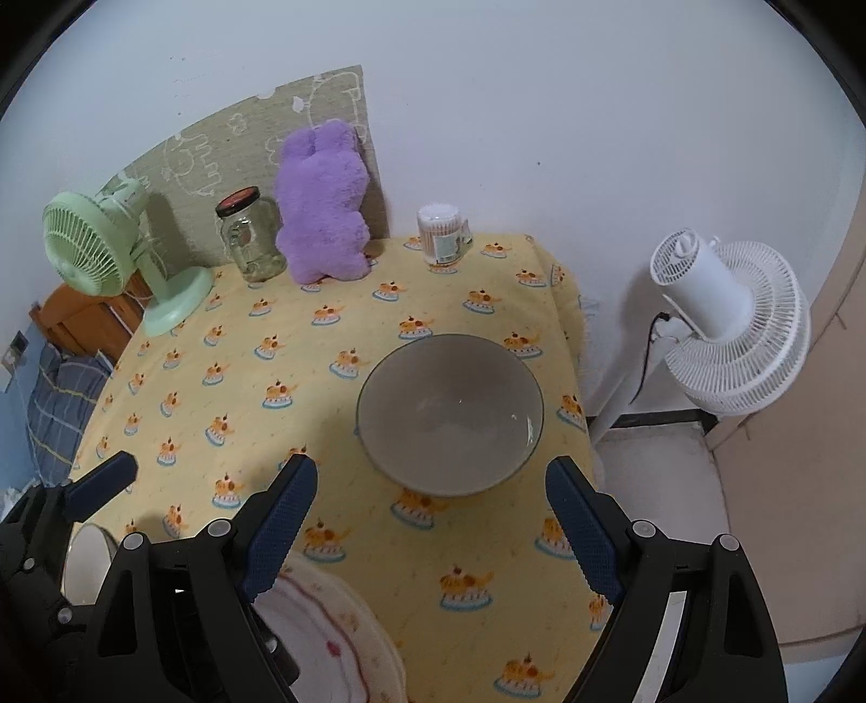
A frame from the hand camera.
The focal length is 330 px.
I'm curious how wide the grey bowl is. Report lengths in mm. Format: JSON
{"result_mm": 126}
Say the depth of the grey bowl. Report lengths in mm. Format: JSON
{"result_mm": 265}
